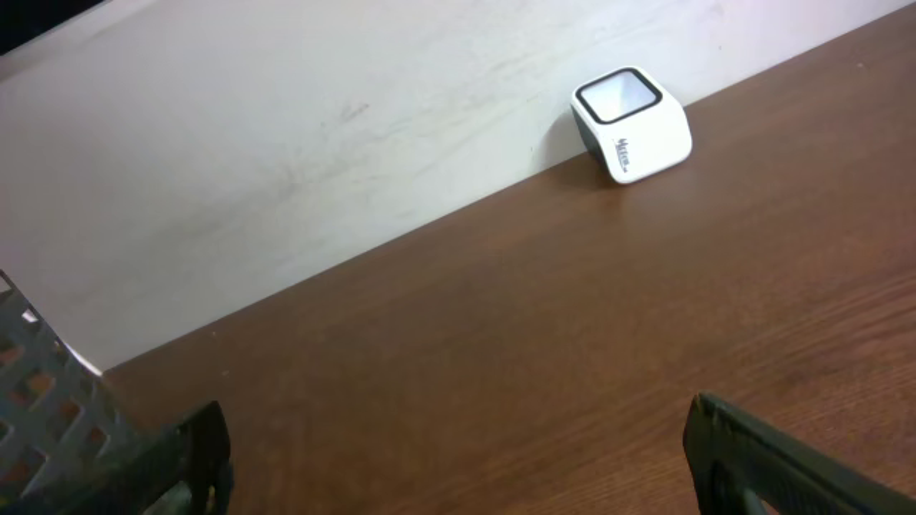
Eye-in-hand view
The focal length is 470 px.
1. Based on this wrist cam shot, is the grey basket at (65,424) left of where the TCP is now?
yes
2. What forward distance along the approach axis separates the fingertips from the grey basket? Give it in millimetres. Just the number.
105
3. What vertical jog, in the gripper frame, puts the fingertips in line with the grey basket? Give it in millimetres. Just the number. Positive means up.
-110
